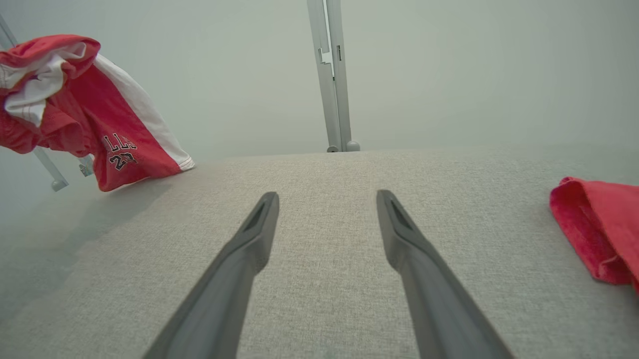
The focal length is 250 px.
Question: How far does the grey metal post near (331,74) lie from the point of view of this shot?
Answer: It's roughly 657 millimetres from the lens.

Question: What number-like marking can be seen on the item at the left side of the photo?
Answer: It has what looks like a dark number 21 with a pale outline.

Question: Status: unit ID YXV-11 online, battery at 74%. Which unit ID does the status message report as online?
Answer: The status message reports unit ID YXV-11 as online.

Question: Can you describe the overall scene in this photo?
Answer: Two gripper fingers point out over a wide, pale grey surface with a plain pale wall behind it. Red cloth items are at the left and right sides, and a metal upright stands at the back near the middle.

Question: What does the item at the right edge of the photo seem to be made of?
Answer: It seems to be made of soft fabric.

